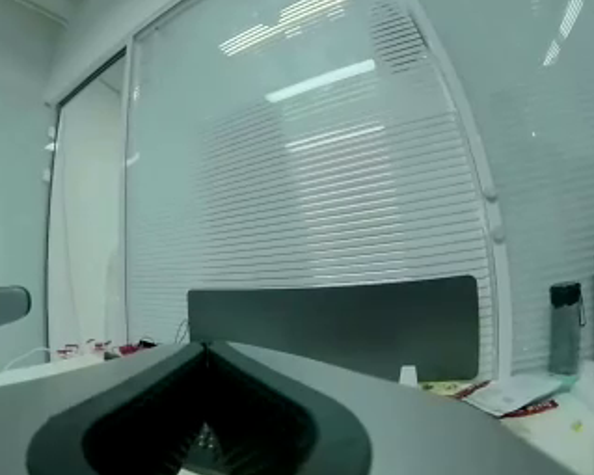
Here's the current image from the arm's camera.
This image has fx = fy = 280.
does the camera sit more than 100 cm from the spot at (419, 282)
(yes/no)
No
Please compute the straight-line distance between the spot at (244, 95) and the spot at (34, 358). Report lengths in cm.
188.7 cm
How far would I have to move to get from the spot at (161, 54) to the spot at (377, 168) in a straight line? Report lengths in cm.
111.7 cm
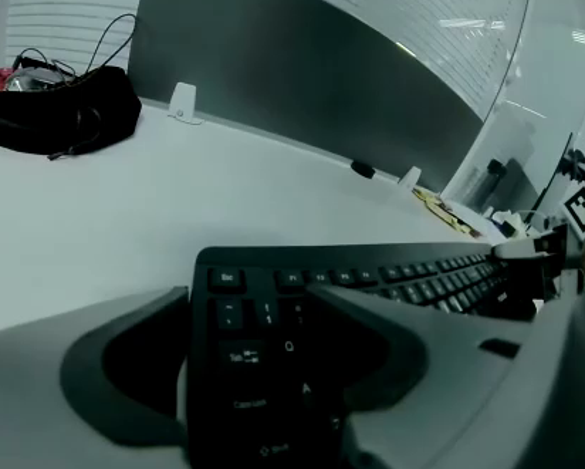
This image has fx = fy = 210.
does the camera sit more than 50 cm from the spot at (264, 120)
(yes/no)
No
Please compute the straight-line distance between the spot at (381, 175) and the spot at (429, 95). Report lengths in cm.
19.7 cm
How far would I have to move to get from the spot at (264, 120) to the spot at (212, 54) in a straight line? Report lengths in cm.
13.6 cm
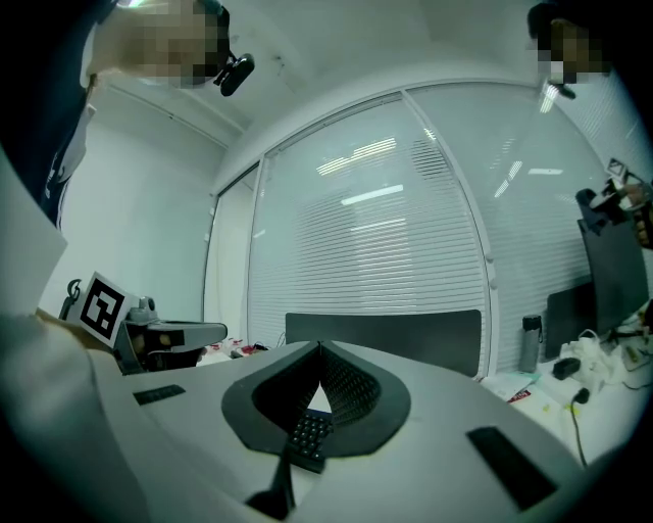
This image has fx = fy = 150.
does the camera sit more than 300 cm from the spot at (241, 159)
(yes/no)
No
Please compute the straight-line distance between the spot at (231, 233) and the spot at (461, 246). Report lengths in cm.
163.8 cm
How far would I have to move to get from the spot at (231, 272) to the spot at (192, 300) in a straight line? Report lengths in cm.
63.5 cm
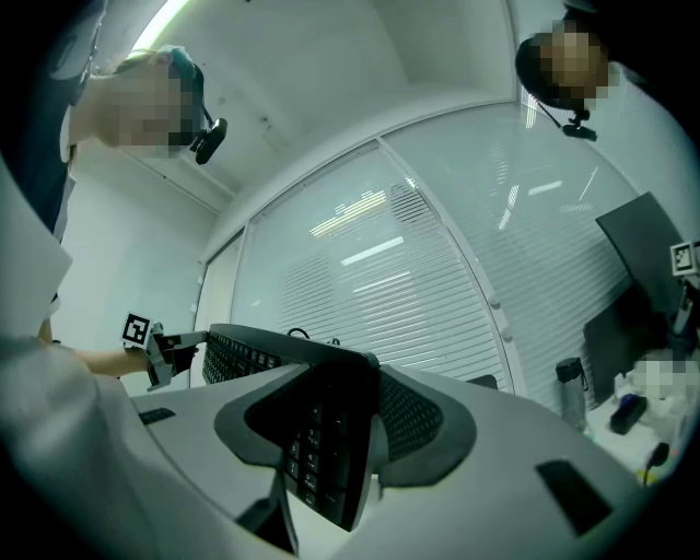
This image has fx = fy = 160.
does the camera sit more than 20 cm from the spot at (479, 342)
(yes/no)
Yes
Please compute the straight-line distance between the spot at (298, 153) and the spot at (479, 342). Report lengths in cm.
199.1 cm
How far would I have to move to get from the spot at (447, 259) to the spot at (464, 187) in a straight line? Report lengths in cm.
33.0 cm
